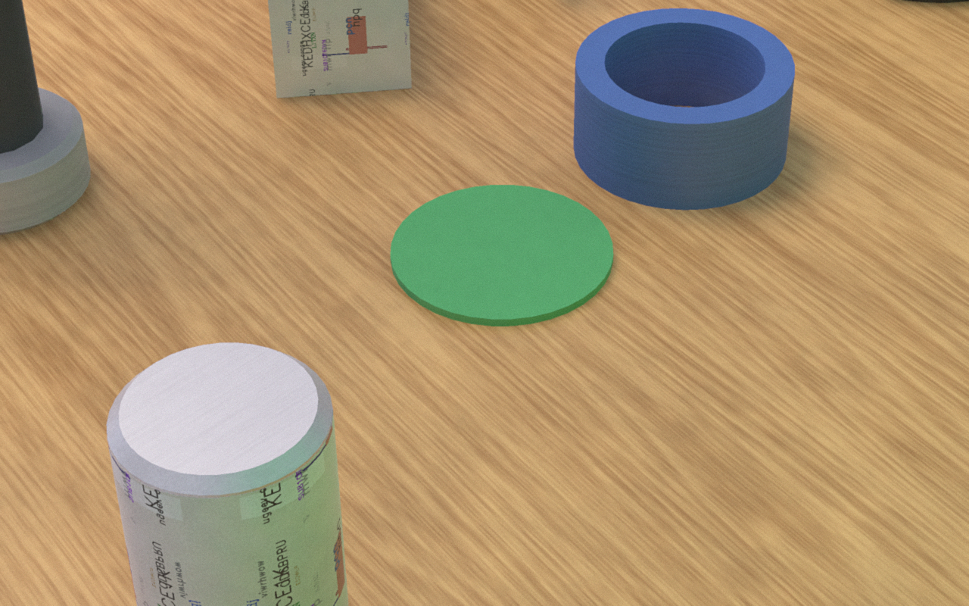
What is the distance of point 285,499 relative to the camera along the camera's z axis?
55.3 centimetres

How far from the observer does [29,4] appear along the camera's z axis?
106.2 cm

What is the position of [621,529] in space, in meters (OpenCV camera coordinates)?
(0.053, 0.087, 0.743)

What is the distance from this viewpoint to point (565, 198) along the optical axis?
0.91 metres

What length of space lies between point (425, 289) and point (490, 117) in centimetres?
14.7

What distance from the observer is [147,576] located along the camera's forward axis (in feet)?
1.89

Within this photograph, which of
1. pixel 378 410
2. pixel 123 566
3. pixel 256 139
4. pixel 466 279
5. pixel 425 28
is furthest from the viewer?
pixel 425 28

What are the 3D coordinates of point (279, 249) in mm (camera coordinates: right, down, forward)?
(-94, -24, 885)

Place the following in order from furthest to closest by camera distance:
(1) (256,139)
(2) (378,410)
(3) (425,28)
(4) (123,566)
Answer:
(3) (425,28) > (1) (256,139) > (2) (378,410) > (4) (123,566)

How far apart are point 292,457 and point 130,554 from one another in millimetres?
68

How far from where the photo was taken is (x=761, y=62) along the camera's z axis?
0.92 m

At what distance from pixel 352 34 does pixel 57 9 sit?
7.58 inches

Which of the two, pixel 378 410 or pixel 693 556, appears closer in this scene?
pixel 693 556

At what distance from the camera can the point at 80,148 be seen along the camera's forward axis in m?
0.91

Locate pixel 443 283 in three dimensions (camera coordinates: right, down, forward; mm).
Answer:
(-18, -9, 858)

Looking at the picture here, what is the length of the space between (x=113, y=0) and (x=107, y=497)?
1.288 ft

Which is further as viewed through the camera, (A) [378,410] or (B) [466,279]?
(B) [466,279]

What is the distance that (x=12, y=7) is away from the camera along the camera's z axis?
0.85 metres

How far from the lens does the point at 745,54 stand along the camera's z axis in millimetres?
937

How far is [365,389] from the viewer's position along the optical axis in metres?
0.81

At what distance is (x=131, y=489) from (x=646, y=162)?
400mm

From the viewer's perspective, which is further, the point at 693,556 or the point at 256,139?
the point at 256,139
